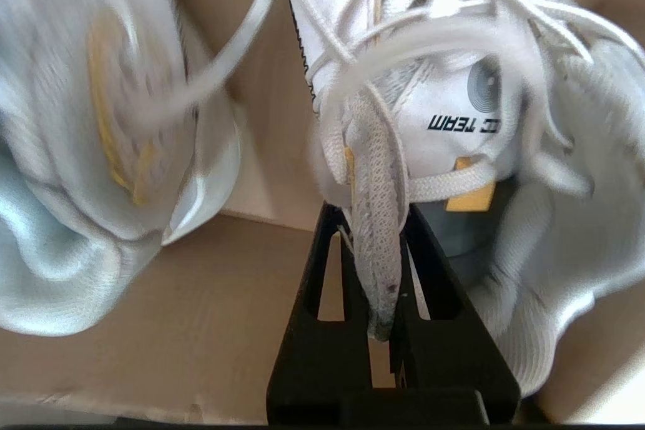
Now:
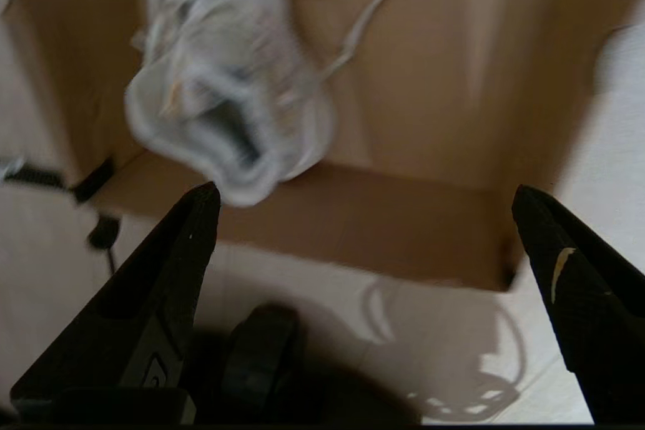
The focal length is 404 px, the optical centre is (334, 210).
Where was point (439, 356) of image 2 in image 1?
out of view
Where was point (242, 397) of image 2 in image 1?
out of view
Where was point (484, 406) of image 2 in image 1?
out of view
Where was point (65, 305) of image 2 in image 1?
out of view
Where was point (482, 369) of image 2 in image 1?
out of view
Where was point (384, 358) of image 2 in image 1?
out of view
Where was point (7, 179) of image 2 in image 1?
out of view
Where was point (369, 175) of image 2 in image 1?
[293, 234]
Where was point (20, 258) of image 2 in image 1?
out of view
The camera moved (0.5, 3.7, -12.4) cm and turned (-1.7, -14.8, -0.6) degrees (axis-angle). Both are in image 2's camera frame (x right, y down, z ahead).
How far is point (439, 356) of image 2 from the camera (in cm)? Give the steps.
Same point in image 1: out of view, so can't triangulate
Estimated depth ≈ 50.3 cm
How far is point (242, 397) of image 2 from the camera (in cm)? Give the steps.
Same point in image 1: out of view, so can't triangulate
Estimated depth ≈ 41.7 cm
